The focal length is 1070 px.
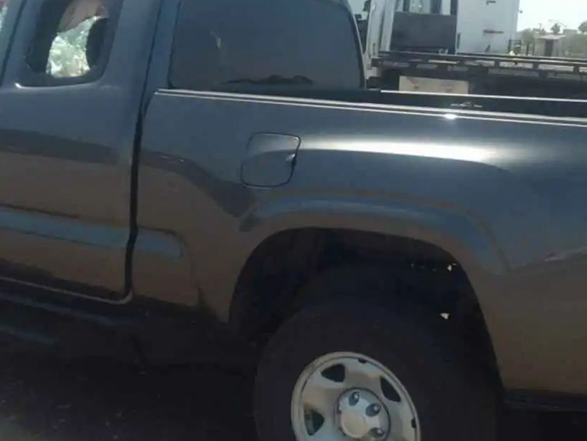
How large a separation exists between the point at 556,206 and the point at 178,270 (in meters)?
1.46

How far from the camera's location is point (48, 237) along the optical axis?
4.29 metres

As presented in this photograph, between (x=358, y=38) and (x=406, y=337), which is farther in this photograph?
(x=358, y=38)

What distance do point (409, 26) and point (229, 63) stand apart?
1718 centimetres

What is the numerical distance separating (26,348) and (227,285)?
199 centimetres

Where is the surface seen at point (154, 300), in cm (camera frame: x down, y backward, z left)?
(31, -410, 53)

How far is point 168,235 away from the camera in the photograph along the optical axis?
157 inches

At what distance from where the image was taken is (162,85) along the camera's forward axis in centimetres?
410

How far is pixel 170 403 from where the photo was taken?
4856mm

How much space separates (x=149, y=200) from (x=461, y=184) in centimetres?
125

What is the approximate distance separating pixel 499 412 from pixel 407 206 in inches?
30.5

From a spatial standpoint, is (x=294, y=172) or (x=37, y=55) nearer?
(x=294, y=172)

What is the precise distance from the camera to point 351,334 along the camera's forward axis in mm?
3563

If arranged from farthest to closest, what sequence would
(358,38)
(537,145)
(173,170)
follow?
(358,38), (173,170), (537,145)

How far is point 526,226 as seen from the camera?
3.22 meters

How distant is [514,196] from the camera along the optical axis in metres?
3.24

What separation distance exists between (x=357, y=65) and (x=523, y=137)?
2.19 meters

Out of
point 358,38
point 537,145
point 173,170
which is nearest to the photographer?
point 537,145

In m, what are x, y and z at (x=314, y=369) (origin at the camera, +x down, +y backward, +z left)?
(0.51, -3.68, -0.07)

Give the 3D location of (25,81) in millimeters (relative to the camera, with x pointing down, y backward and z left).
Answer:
(-575, -4439, 1109)

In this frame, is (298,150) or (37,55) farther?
(37,55)

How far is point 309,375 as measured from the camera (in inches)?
145

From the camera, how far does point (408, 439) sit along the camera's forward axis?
11.6ft
